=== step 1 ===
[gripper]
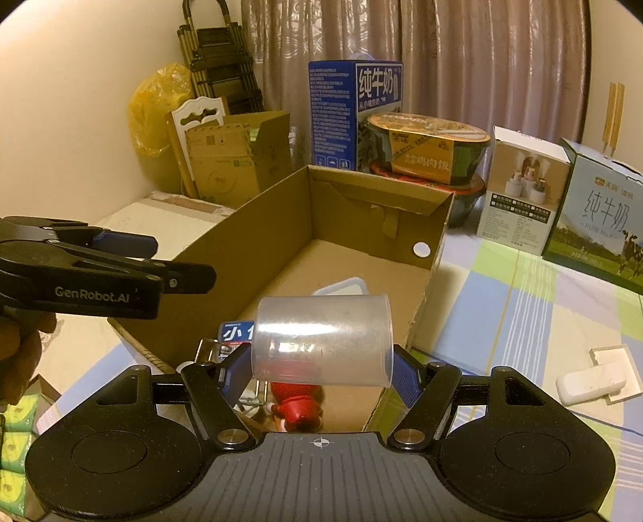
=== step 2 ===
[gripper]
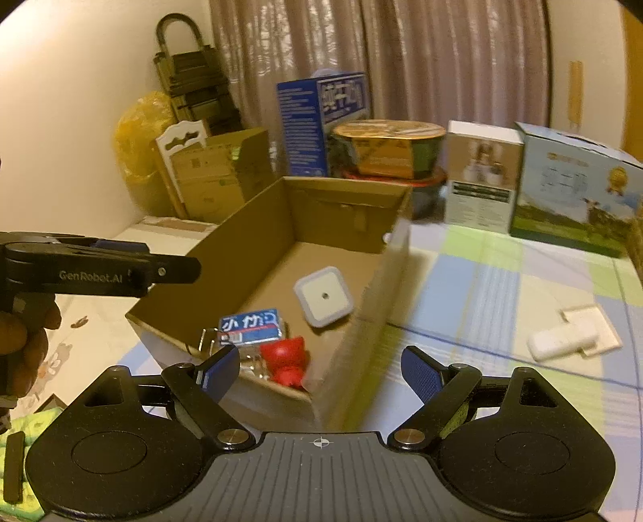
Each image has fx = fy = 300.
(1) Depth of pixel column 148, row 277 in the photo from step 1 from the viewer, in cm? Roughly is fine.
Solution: 11 centimetres, roughly.
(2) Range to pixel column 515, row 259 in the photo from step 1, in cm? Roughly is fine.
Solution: 43 centimetres, roughly.
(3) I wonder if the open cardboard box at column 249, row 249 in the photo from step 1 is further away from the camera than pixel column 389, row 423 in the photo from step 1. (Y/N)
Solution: Y
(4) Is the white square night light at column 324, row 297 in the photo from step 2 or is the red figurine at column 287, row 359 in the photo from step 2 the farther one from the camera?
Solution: That would be the white square night light.
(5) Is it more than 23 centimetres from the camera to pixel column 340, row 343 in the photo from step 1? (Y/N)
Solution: N
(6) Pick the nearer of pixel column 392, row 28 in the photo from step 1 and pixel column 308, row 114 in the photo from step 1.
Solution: Going with pixel column 392, row 28 in the photo from step 1.
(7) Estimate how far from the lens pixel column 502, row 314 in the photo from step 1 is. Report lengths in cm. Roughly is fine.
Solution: Roughly 35 centimetres.
